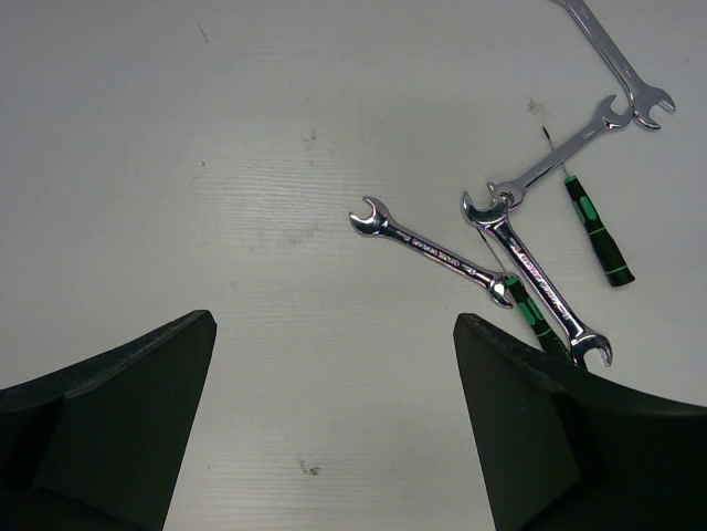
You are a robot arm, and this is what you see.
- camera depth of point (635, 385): 35.0 cm
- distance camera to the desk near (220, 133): 36.4 cm
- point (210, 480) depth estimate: 34.2 cm
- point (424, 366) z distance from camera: 35.0 cm
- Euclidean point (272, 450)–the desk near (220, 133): 26.5 cm
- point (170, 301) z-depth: 35.4 cm
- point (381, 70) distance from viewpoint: 36.8 cm
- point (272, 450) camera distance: 34.5 cm
